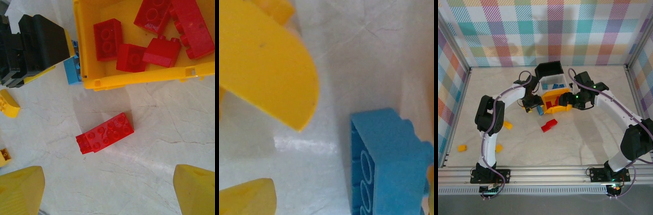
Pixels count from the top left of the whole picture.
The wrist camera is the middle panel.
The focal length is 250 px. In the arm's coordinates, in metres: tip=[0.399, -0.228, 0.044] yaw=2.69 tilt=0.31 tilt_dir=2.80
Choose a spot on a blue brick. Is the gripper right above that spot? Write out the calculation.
Blue brick: pixel (389, 179)
Going straight down, the gripper lands at: (336, 155)
Error right in the picture ≈ 0.010 m
Error up in the picture ≈ 0.012 m (measured in the arm's xy plane; from this camera angle, the point appears below the landing spot)
Picture right, in the arm's axes = (cos(yaw), sin(yaw)) = (cos(2.69), sin(2.69)) = (-0.900, 0.436)
Picture up, in the arm's axes = (-sin(yaw), cos(yaw)) = (-0.436, -0.900)
Move = error right × picture right + error up × picture up = 0.010 × (-0.900, 0.436) + 0.012 × (-0.436, -0.900) = (-0.014, -0.006) m
New position = tip + move = (0.399, -0.228) + (-0.014, -0.006) = (0.385, -0.234) m
Length of the move = √((-0.014)² + (-0.006)²) = 0.015 m
Lined up (within 0.02 m)? 0.015 < 0.02, so yes
